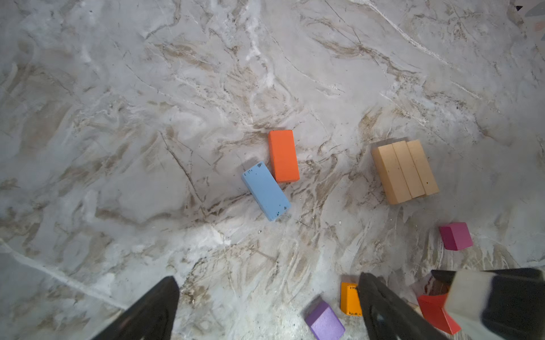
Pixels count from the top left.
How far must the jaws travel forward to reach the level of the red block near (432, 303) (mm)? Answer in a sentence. Along the gripper's pointing direction, the red block near (432, 303) lies ahead of the fingertips by 77 mm.
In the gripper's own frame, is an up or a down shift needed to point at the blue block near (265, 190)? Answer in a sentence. In the end effector's frame, pointing straight at the blue block near (265, 190) requires the gripper to move down.
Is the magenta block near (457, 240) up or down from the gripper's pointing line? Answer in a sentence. For pointing at the magenta block near (457, 240), the required vertical shift in the gripper's own frame is down.
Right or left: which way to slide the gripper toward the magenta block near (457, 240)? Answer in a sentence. To grasp the magenta block near (457, 240), the jaws have to slide right.
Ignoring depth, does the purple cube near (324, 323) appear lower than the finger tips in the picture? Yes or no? Yes.
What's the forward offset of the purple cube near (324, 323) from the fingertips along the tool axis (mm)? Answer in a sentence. The purple cube near (324, 323) lies ahead of the gripper tips, along the gripper axis, by 54 mm.
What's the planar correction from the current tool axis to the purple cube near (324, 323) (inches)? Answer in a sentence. To line the gripper up with the purple cube near (324, 323) in its own frame, it should move 2.3 in to the right and 5.1 in down.
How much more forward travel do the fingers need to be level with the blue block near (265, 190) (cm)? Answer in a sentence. Moving straight along its axis, the tool tip reaches the level of the blue block near (265, 190) after 12.9 cm.
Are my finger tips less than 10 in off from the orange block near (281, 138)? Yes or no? Yes.
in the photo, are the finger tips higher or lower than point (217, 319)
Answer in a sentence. In the photo, the finger tips appear higher than point (217, 319).
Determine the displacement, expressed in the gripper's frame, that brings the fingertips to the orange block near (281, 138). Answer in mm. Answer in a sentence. Using the gripper's own axes, the move from the fingertips to the orange block near (281, 138) is 17 mm to the right, 22 mm up and 170 mm forward.
